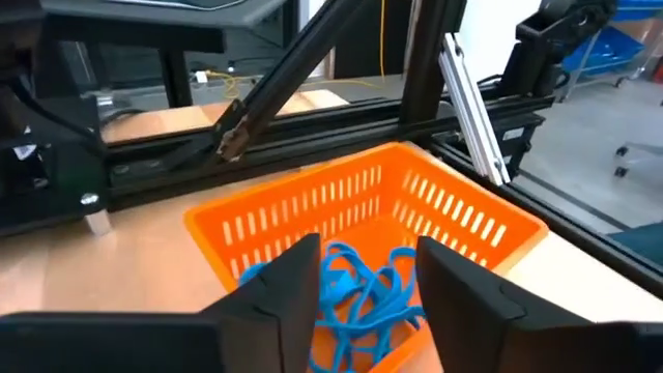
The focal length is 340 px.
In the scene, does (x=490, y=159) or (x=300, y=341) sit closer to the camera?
(x=300, y=341)

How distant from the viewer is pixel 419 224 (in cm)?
22.4

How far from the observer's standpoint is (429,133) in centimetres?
33.8

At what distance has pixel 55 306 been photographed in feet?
0.558

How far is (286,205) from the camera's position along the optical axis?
19.1 centimetres

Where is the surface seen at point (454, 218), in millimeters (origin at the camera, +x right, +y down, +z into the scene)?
(73, 16, 202)

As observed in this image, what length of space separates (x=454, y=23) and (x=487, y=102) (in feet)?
0.452

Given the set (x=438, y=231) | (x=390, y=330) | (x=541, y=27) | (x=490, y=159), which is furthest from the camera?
(x=541, y=27)

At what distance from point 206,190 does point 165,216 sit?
36 mm

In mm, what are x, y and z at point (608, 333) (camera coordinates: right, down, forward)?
(33, 17, 40)

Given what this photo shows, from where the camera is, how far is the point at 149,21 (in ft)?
1.481

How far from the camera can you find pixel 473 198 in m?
0.189

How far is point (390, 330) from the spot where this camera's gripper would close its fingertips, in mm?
78

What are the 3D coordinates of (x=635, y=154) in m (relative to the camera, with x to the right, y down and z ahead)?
(1.433, -0.173, 1.578)

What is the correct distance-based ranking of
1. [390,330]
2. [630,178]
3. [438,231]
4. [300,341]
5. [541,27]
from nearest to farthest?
[300,341] → [390,330] → [438,231] → [541,27] → [630,178]

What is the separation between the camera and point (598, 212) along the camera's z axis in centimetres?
118.9

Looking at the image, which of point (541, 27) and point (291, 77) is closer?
point (291, 77)

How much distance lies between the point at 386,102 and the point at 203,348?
0.344 metres

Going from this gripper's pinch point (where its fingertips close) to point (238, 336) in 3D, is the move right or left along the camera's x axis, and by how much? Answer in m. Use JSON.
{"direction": "left", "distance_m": 0.022}

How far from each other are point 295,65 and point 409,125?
148 millimetres

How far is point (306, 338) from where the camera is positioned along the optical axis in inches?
3.23

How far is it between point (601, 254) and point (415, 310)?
15.2cm

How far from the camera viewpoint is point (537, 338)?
5.1cm

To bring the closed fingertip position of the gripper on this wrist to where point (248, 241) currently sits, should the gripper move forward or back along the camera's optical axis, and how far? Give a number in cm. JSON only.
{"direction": "forward", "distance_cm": 7.5}

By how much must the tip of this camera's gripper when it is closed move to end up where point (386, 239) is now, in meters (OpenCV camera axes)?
(0.025, 0.014, 0.116)

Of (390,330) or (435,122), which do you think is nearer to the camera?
(390,330)

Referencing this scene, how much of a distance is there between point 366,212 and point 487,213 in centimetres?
8.0
